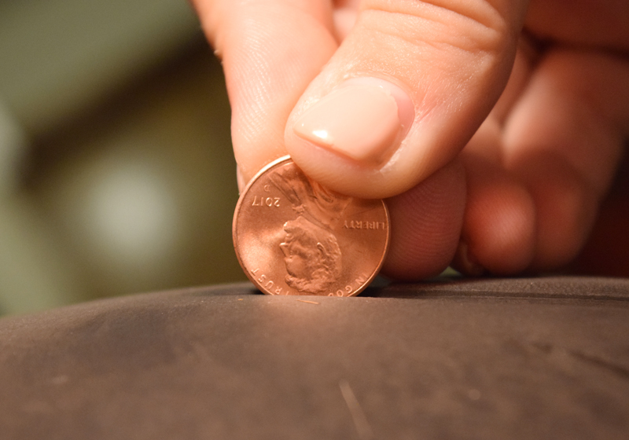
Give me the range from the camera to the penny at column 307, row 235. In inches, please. 2.9
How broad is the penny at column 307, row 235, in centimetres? 1.9
